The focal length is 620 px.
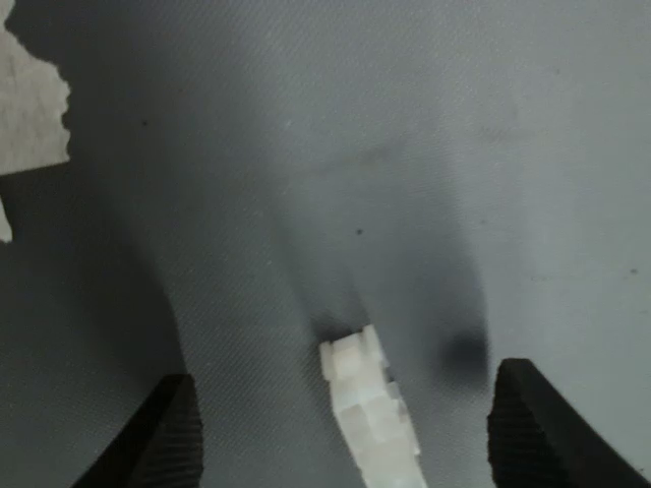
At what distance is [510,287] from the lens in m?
0.125

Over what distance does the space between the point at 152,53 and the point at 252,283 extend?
1.83 inches

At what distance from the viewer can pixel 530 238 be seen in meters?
0.123

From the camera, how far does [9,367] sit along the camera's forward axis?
4.97 inches

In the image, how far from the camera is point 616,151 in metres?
0.118

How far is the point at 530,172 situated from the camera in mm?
119

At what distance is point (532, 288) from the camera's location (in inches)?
4.94

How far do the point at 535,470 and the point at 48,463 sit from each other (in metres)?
0.099

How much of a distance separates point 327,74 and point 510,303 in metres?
0.058

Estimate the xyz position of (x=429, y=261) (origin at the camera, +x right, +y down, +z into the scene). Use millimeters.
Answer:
(21, 4, 123)

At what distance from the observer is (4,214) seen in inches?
4.61

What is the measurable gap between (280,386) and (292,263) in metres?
0.027

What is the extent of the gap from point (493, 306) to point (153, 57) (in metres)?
0.081

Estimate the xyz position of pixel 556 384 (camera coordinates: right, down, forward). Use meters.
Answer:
(0.049, 0.030, 0.132)

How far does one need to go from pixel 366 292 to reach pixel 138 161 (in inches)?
1.99

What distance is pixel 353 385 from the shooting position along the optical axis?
11.4 centimetres

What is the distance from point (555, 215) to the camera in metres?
0.121

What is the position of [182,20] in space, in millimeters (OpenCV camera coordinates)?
(-25, -39, 110)
